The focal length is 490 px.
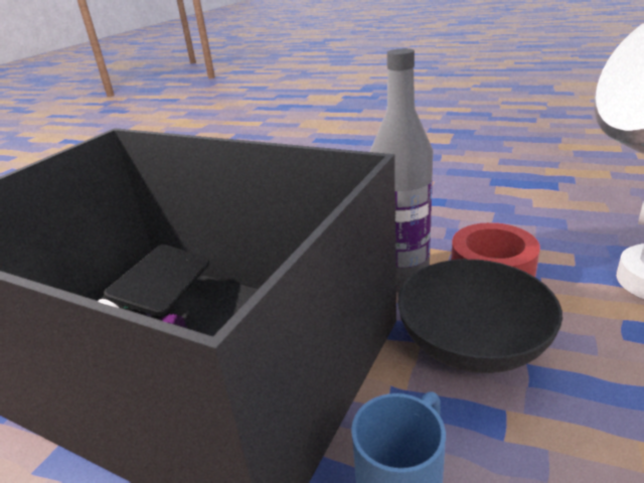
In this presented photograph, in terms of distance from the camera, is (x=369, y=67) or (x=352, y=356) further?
(x=369, y=67)

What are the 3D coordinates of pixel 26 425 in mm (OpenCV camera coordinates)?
(-306, 191, 510)

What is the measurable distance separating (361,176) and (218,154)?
0.188m

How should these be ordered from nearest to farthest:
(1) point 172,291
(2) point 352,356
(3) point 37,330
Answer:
(3) point 37,330 < (2) point 352,356 < (1) point 172,291

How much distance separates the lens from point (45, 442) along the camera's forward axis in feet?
1.645

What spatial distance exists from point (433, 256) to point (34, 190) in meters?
0.530

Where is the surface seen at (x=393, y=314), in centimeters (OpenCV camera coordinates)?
(8.7, 8.8, 59.7)

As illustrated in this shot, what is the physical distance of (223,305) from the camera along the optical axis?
2.186ft

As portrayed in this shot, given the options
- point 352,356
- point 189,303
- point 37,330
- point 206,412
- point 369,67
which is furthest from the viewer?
point 369,67

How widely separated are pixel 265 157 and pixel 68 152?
250 millimetres

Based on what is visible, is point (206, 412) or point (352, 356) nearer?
point (206, 412)

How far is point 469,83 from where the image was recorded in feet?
5.034

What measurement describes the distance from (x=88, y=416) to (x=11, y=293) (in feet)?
0.416

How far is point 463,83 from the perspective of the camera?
154.0 centimetres

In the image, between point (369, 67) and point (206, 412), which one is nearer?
point (206, 412)

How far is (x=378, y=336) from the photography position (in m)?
0.556

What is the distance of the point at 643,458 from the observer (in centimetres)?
43.1

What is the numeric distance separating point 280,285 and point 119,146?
0.452m

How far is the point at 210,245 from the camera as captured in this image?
2.264 ft

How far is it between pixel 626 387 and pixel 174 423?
0.437m

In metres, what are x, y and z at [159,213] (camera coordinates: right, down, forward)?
(-0.233, -0.040, 0.707)

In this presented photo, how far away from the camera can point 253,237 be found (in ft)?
2.114

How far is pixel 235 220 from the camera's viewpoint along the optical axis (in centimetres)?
64.3
